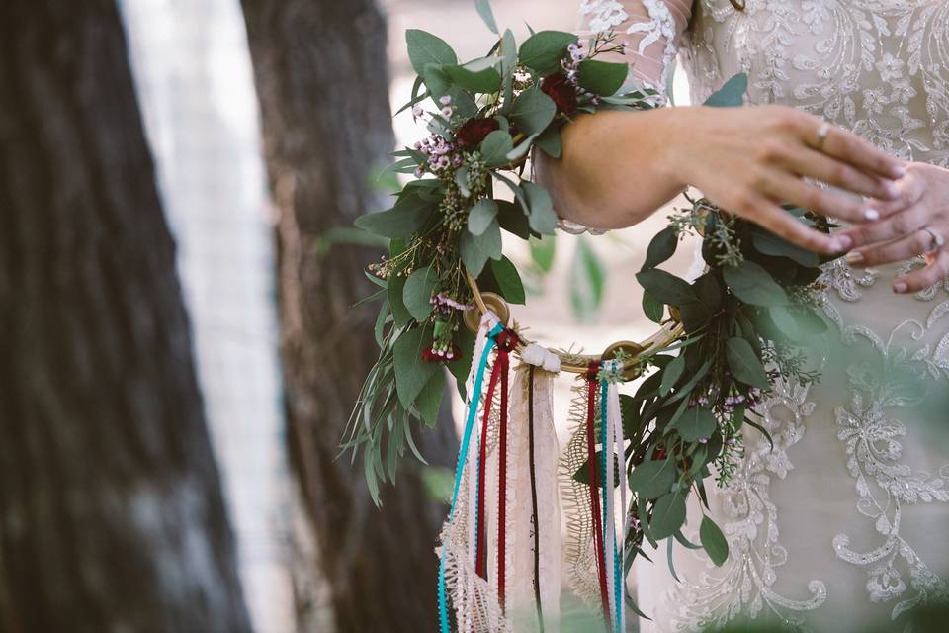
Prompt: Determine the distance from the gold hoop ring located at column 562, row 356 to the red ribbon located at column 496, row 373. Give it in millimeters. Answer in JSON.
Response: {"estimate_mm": 47}

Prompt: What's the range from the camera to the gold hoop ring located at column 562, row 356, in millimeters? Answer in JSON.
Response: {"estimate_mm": 926}

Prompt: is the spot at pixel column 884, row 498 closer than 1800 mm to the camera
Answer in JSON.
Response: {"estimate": true}

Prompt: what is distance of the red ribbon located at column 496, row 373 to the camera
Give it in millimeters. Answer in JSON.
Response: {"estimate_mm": 920}

